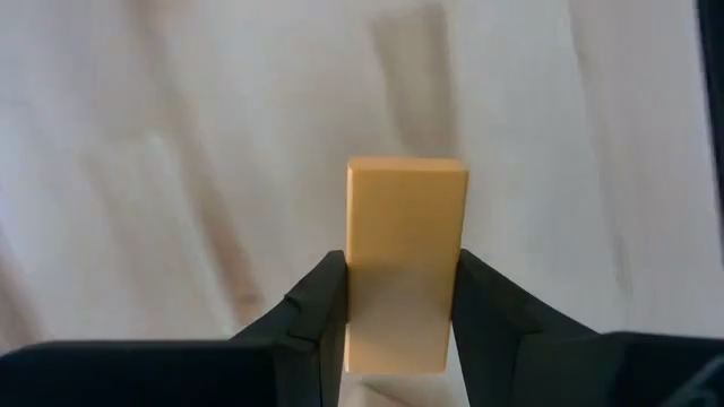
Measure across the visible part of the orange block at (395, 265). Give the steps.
Physical size ≈ 2.8 cm
Edge pixels: (347, 264), (456, 267)
Size in pixels = √((456 − 347)² + (267 − 264)²) = 109 px
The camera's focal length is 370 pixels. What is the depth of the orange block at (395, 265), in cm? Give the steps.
Depth = focal length × physical size / size in pixels = 370 × 2.8 / 109 = 9.5 cm
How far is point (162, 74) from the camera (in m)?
0.150
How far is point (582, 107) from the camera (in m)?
0.154
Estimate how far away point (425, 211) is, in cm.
9.1
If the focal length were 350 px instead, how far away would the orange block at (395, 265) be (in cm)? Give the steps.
Depth = focal length × physical size / size in pixels = 350 × 2.8 / 109 = 9.0 cm
